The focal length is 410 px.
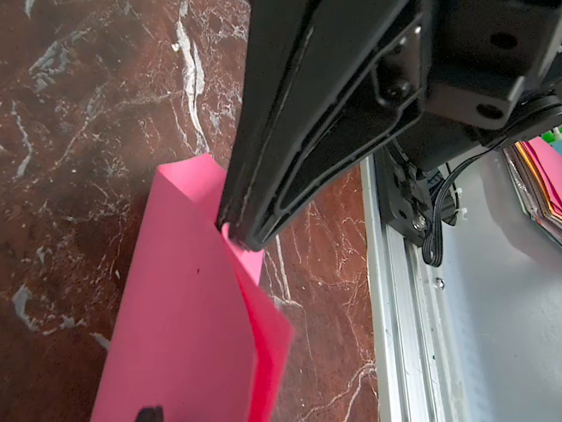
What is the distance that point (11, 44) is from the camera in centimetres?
17.5

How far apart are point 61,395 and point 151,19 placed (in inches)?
8.81

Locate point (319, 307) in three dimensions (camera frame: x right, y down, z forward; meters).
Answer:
(0.020, 0.056, 0.271)

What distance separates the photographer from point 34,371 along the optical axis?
0.14 m

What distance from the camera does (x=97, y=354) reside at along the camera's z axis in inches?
6.11

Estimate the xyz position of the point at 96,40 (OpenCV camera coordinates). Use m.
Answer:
(-0.108, -0.094, 0.218)

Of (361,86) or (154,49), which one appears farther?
(154,49)

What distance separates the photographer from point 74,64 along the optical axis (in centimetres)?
19.9

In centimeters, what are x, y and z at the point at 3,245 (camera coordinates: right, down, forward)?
(-10.8, 1.3, 14.2)

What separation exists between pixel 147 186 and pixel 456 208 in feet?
1.29

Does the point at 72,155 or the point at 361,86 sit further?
the point at 72,155

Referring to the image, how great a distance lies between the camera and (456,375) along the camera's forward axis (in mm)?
356

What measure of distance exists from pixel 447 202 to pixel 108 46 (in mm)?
394

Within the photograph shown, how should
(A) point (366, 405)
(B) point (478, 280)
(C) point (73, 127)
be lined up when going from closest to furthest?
(C) point (73, 127), (A) point (366, 405), (B) point (478, 280)

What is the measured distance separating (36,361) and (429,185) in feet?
1.30

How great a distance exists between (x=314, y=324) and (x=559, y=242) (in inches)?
22.97

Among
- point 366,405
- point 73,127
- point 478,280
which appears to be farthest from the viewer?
point 478,280

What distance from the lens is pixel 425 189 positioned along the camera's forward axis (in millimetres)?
433

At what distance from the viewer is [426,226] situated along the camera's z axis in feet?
1.30

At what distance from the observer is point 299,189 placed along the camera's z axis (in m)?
0.14

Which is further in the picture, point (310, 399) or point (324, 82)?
point (310, 399)

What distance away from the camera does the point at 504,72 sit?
14.5cm

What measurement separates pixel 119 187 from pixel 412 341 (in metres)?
0.24
